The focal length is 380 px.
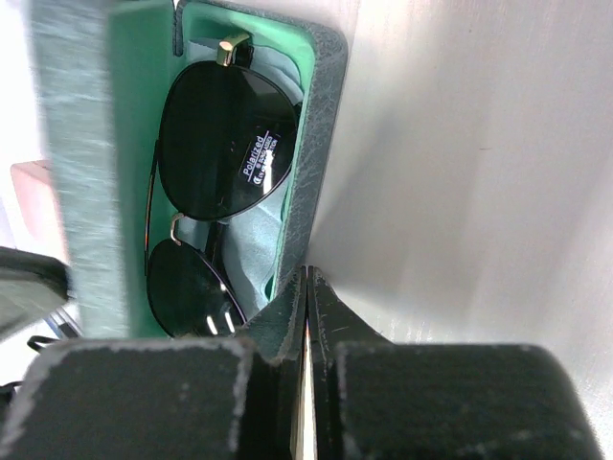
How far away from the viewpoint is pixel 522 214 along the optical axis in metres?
0.09

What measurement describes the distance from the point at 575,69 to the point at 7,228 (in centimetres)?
70.5

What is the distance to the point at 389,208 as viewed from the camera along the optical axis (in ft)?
0.39

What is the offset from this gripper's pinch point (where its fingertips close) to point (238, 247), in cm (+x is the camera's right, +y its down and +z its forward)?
(-2.9, -1.0, 1.0)

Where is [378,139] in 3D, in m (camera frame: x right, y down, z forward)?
(0.021, -0.028, 0.114)

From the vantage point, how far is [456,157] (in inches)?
3.96

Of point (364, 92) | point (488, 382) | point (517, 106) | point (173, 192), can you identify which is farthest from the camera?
point (173, 192)

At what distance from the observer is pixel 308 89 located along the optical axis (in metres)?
0.11

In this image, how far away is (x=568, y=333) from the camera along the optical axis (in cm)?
9.4

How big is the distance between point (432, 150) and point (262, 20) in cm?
6.9

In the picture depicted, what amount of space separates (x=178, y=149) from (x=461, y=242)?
109 mm

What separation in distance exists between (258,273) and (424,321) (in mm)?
71

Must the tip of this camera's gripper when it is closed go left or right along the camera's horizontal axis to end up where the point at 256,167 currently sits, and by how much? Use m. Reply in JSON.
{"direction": "left", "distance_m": 0.018}

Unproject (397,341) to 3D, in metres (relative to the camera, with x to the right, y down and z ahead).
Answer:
(0.030, 0.039, 0.132)

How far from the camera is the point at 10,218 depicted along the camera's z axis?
0.53m

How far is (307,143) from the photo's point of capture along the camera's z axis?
11.8cm

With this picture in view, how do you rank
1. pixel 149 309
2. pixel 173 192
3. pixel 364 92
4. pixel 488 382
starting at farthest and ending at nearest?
pixel 149 309 > pixel 173 192 > pixel 364 92 > pixel 488 382

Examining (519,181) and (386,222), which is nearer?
(519,181)

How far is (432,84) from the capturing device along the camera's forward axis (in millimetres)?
99

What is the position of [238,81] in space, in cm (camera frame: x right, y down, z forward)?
(-2.5, -5.2, 13.0)

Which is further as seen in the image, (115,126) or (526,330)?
(115,126)

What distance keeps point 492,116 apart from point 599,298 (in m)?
0.05

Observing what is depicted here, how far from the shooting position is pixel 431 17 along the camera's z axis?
0.10m

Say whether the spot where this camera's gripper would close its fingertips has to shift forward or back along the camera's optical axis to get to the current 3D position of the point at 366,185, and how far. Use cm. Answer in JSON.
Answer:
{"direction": "back", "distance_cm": 2.7}

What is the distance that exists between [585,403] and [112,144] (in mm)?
160

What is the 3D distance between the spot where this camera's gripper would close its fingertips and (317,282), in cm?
2.8

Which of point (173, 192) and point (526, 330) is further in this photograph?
point (173, 192)
